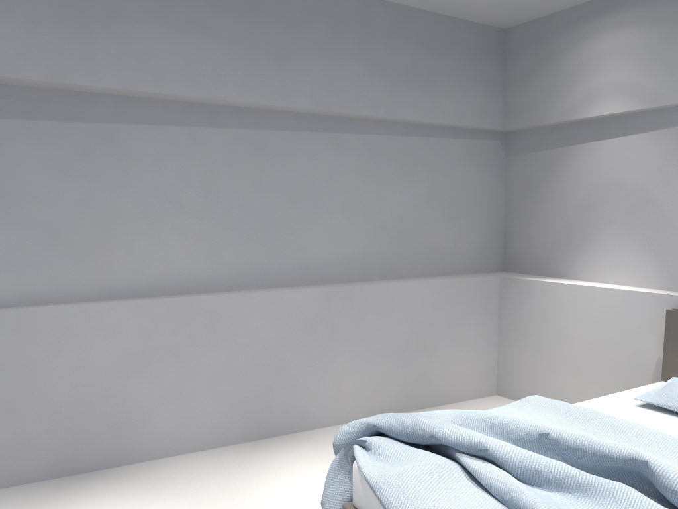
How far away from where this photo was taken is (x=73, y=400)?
3055 mm

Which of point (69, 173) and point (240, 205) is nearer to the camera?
point (69, 173)

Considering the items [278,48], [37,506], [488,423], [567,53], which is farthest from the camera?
[567,53]

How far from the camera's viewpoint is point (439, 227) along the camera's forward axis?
4330mm

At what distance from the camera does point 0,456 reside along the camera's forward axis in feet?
9.57

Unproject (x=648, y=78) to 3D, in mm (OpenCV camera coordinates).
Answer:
(1860, -1056, 3527)

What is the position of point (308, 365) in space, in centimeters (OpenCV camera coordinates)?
(-19, 69, 368)

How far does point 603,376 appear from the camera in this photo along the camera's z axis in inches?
147

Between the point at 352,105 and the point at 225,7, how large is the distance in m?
0.96

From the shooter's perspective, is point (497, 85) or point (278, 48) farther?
point (497, 85)

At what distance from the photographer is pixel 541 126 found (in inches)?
170

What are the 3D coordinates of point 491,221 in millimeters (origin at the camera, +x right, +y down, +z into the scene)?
(1194, -262, 4594)

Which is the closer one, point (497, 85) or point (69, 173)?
point (69, 173)

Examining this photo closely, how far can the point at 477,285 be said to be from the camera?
426cm

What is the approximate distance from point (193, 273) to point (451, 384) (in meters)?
2.01

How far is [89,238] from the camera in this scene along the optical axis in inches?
122

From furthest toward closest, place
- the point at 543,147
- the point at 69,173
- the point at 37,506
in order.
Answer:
the point at 543,147
the point at 69,173
the point at 37,506

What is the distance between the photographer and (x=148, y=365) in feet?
10.6

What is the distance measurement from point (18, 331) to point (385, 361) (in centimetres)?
218

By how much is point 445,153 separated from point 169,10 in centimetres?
214

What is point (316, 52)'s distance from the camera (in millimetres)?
3579

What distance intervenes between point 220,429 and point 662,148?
10.3ft

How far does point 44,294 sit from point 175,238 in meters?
0.73
